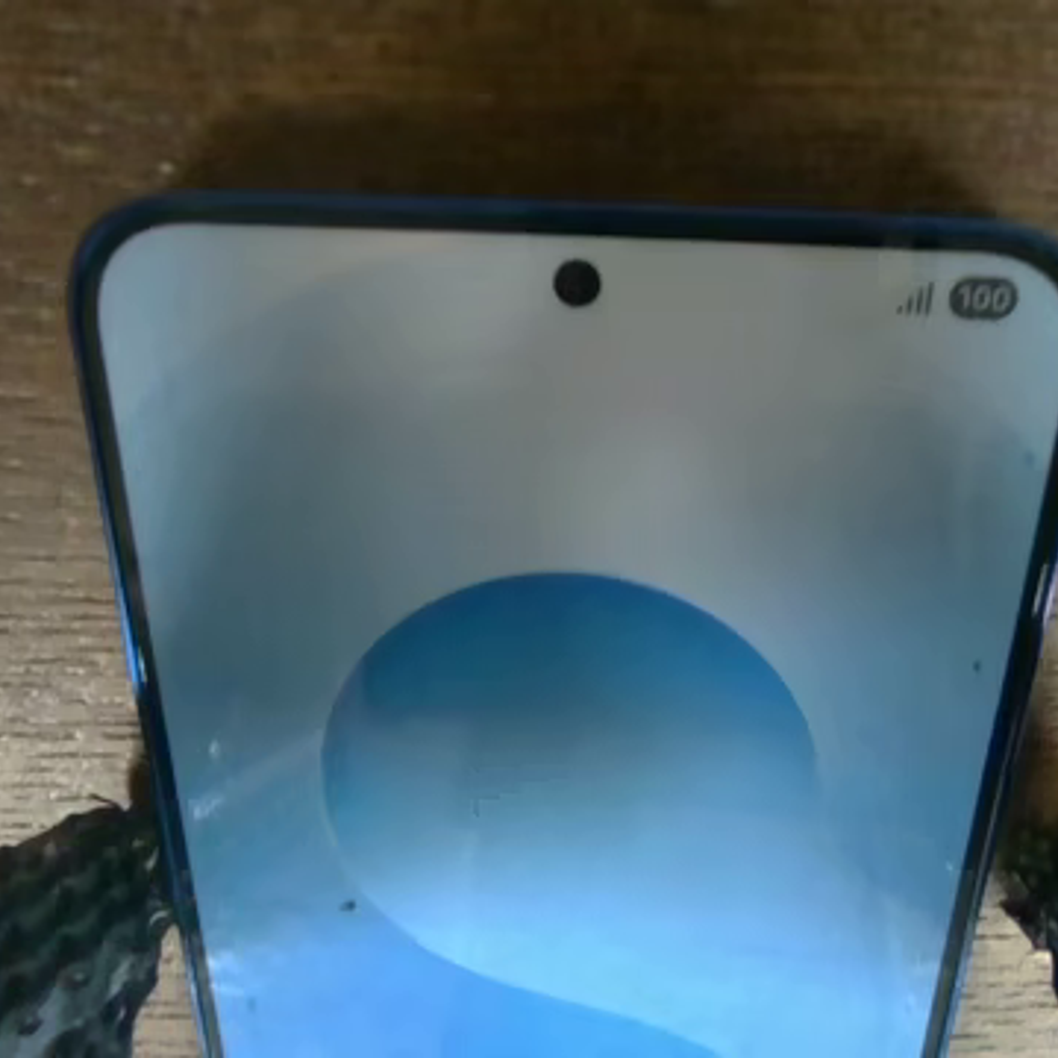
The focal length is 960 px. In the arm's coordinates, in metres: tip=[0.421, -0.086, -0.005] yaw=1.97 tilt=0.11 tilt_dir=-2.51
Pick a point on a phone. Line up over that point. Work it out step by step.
Phone: at (592, 480)
Spot straight below the gripper: (613, 868)
Error right in the picture ≈ -0.002 m
Error up in the picture ≈ 0.042 m
Picture right, in the arm's axes = (cos(yaw), sin(yaw)) = (cos(1.97), sin(1.97)) = (-0.389, 0.921)
Picture up, in the arm's axes = (-sin(yaw), cos(yaw)) = (-0.921, -0.389)
Move = error right × picture right + error up × picture up = -0.002 × (-0.389, 0.921) + 0.042 × (-0.921, -0.389) = (-0.038, -0.018) m
Target = tip + move = (0.421, -0.086) + (-0.038, -0.018) = (0.383, -0.104) m
Length of the move = √((-0.038)² + (-0.018)²) = 0.042 m
Lined up already (within 0.02 m)? 0.042 ≥ 0.02, so no
